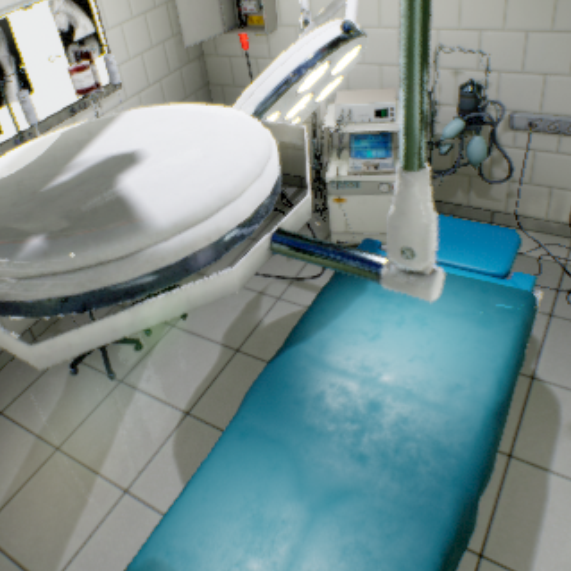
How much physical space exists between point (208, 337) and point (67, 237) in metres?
2.88

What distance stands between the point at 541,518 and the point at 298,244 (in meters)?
2.33

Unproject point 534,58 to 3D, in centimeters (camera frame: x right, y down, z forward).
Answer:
(144, -134, 336)

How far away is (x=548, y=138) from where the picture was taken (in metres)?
3.63

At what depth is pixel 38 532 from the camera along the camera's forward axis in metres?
2.73

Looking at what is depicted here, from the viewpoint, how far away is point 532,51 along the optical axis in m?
3.34

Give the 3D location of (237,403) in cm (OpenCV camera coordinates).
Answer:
(-28, 62, 319)

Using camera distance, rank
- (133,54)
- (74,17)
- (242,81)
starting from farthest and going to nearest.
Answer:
(242,81) → (133,54) → (74,17)

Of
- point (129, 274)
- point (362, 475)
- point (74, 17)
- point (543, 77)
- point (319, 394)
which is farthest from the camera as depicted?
point (543, 77)

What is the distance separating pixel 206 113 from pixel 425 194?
0.54 m

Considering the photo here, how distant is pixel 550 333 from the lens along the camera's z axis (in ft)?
11.1

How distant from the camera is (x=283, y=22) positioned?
12.9 ft

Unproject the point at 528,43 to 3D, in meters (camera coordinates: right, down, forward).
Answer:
(1.39, -1.41, 3.32)

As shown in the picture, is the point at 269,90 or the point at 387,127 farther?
the point at 387,127

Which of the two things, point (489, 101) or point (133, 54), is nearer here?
point (489, 101)

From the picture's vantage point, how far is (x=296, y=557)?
65.8 inches

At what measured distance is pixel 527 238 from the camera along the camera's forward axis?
4.02 metres

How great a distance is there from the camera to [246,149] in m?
0.89

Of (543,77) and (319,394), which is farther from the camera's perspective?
(543,77)

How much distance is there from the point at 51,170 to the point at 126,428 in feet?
8.03

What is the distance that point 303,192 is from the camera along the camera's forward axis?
476 cm

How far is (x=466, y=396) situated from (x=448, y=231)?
93 centimetres

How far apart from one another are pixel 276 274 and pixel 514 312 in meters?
1.94
